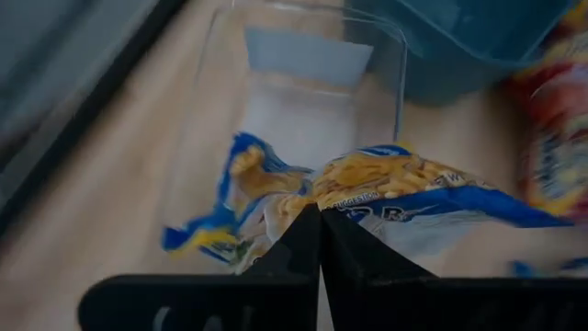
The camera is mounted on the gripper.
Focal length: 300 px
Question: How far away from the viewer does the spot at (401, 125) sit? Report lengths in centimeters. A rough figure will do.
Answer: 33

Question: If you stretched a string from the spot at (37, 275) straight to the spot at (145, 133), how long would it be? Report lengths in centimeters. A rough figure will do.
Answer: 17

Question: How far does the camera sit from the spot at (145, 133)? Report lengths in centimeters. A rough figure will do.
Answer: 31

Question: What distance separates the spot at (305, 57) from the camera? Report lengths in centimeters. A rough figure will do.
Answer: 28

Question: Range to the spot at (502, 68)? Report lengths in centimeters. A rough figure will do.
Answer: 23

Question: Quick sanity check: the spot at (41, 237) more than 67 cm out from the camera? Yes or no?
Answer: no

